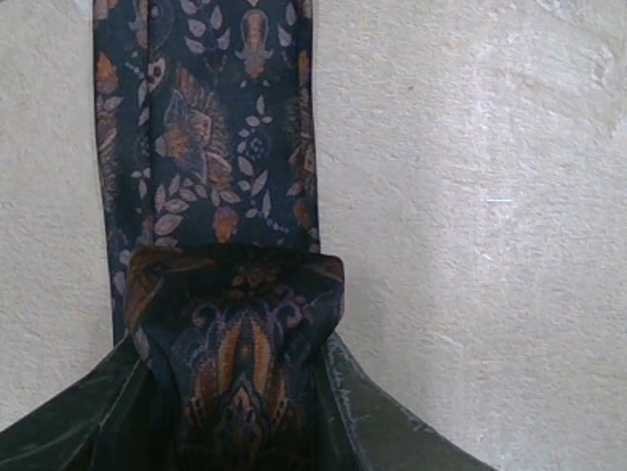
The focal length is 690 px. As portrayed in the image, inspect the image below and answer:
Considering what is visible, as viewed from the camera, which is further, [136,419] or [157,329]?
[157,329]

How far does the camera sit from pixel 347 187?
0.161 m

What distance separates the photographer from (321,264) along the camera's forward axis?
13.6 centimetres

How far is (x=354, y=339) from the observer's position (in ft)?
0.527

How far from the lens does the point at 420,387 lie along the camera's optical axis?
0.531ft

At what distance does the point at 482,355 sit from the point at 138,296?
3.25 inches

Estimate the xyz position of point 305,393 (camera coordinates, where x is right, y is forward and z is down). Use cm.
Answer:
(-0.1, 10.2, 2.3)

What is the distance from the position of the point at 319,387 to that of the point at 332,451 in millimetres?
22

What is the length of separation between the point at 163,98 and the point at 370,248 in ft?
0.191

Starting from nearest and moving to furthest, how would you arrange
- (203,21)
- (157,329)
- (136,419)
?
(136,419)
(157,329)
(203,21)

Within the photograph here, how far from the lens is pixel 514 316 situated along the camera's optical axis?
0.164 m

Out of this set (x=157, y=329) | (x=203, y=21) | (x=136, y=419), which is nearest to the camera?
(x=136, y=419)

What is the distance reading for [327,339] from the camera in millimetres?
128

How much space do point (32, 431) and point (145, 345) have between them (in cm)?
3.3

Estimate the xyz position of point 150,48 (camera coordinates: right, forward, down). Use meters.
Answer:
(-0.037, 0.151, -0.042)

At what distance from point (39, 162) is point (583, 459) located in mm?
144

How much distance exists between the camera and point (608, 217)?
16.6 centimetres

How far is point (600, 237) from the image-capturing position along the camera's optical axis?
0.545ft

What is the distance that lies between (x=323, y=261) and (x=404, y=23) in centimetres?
6.4

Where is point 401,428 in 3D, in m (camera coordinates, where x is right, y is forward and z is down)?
(0.011, 0.090, 0.025)

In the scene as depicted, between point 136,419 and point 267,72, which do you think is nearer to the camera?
point 136,419

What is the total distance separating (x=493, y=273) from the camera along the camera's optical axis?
0.164 m
